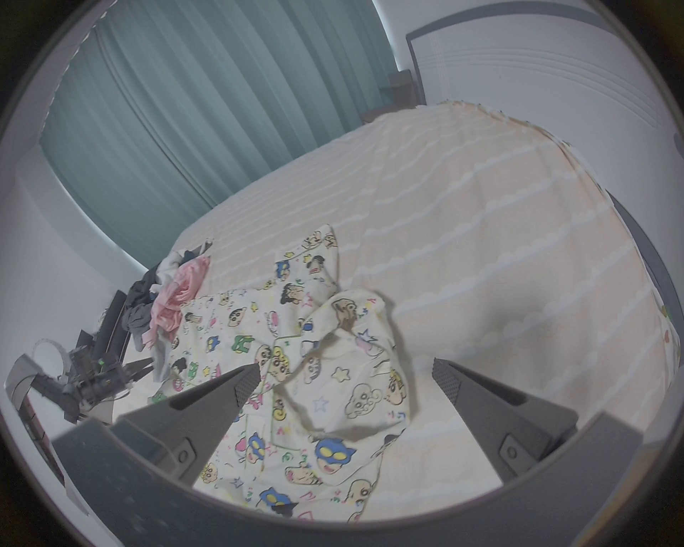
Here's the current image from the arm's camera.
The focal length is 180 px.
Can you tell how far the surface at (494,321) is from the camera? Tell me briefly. Maybe 17.0 cm.
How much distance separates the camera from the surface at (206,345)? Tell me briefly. Around 34.8 cm.
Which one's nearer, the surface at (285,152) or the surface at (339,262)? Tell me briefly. The nearer one is the surface at (339,262).
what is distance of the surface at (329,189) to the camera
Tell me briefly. The depth is 53.3 cm.
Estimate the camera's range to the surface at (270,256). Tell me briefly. It's roughly 44.6 cm from the lens.
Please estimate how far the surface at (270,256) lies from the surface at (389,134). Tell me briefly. I'd say 50.0 cm.
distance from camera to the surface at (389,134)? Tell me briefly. I'd estimate 47.0 cm.
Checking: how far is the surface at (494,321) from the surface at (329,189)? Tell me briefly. Roughly 52.4 cm in a straight line.
